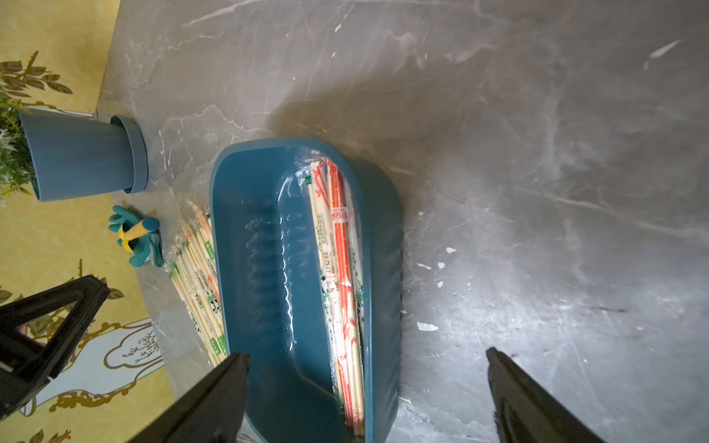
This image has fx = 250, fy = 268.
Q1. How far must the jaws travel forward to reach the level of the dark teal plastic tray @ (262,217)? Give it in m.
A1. Estimated 0.160 m.

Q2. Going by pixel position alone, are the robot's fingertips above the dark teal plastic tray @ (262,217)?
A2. No.

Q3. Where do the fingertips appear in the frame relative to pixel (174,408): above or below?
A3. The fingertips appear above pixel (174,408) in the frame.

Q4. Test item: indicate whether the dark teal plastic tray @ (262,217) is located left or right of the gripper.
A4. Left, I think.

